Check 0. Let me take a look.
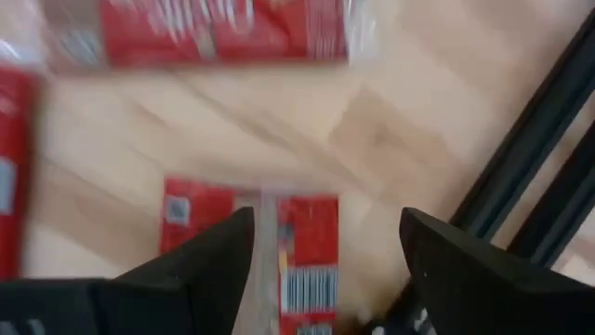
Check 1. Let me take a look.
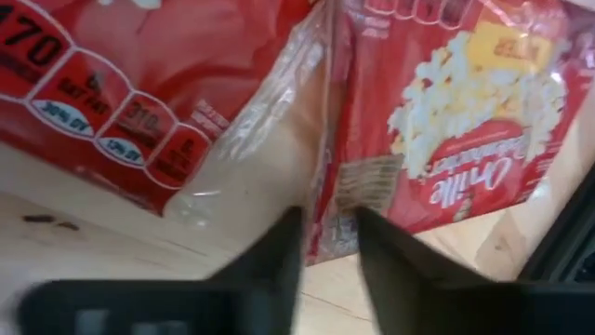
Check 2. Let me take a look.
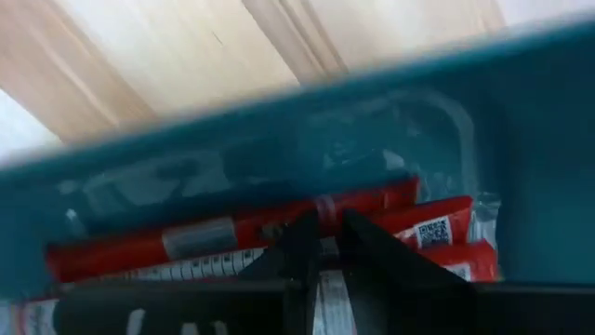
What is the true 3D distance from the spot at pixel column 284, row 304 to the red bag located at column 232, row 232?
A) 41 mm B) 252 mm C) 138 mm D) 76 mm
D) 76 mm
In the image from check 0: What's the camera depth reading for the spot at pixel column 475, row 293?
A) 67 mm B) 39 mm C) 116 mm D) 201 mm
A) 67 mm
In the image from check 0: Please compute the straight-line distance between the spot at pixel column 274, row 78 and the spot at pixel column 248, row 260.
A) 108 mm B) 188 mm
A) 108 mm
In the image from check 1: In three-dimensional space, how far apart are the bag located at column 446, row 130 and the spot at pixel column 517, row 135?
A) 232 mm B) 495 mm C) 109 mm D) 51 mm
D) 51 mm
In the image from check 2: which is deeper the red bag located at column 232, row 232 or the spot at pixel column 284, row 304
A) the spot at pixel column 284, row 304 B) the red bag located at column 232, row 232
B) the red bag located at column 232, row 232
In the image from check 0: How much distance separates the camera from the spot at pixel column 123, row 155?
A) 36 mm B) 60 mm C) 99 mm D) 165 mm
D) 165 mm
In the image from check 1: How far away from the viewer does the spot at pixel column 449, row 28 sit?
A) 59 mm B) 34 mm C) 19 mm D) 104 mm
D) 104 mm
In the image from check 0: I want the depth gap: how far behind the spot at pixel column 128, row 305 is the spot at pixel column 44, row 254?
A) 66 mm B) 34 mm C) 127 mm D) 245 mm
C) 127 mm
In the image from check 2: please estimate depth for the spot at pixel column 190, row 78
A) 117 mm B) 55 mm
A) 117 mm
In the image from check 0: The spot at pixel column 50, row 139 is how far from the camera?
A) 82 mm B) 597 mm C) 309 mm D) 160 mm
D) 160 mm
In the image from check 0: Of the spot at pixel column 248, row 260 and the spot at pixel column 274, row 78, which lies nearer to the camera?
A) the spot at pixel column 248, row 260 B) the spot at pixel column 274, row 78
A) the spot at pixel column 248, row 260
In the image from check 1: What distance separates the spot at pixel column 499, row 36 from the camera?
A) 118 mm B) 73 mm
A) 118 mm
